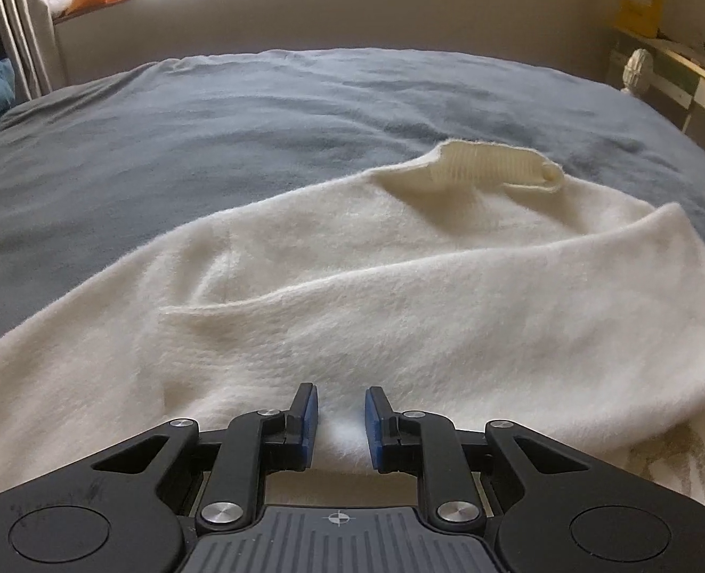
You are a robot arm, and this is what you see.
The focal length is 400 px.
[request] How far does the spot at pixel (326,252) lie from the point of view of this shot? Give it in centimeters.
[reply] 24.4
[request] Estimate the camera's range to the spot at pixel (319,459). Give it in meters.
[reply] 0.145
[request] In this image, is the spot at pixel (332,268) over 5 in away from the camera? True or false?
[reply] true
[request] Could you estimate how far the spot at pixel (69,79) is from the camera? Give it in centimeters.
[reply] 106.9
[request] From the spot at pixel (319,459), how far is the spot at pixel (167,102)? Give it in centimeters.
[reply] 50.9
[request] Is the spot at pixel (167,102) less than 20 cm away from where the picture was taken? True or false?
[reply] false
